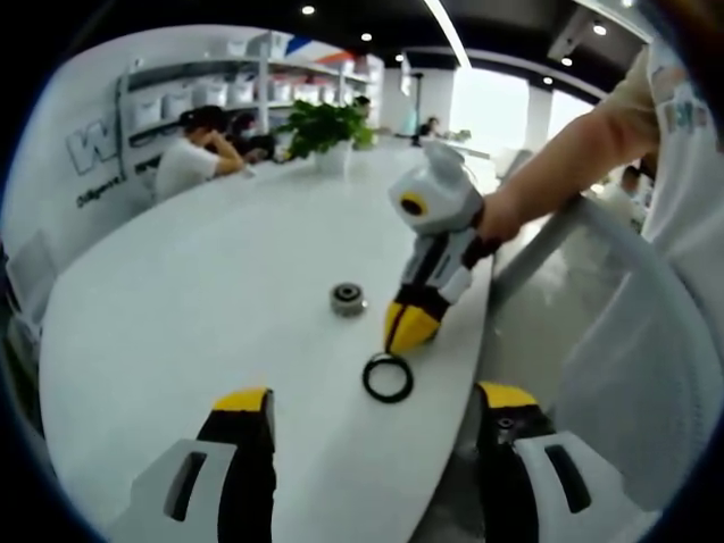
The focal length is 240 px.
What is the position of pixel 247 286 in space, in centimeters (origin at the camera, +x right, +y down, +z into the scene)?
(-16.4, 2.1, 31.8)

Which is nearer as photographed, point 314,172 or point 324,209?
point 324,209

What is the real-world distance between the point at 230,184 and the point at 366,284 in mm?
829

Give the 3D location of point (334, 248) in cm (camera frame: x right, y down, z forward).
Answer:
(-4.6, -3.9, 40.2)

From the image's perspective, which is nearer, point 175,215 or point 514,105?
point 175,215

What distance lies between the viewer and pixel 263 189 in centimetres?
72.7

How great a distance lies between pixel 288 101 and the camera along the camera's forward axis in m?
2.18

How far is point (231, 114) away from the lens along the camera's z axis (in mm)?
1706

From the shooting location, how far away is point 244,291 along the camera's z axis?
309 mm

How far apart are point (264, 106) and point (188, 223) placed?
6.742 ft

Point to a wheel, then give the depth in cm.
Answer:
(349, 299), 27.4 cm

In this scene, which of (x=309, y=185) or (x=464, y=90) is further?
(x=464, y=90)

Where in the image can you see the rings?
(388,377)

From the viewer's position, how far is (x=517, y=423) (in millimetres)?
64

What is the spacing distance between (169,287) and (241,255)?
14.5cm

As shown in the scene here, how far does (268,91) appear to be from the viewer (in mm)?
1889

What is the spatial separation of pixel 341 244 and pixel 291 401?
0.916 ft

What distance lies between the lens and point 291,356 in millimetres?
229

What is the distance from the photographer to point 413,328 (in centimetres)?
20.2
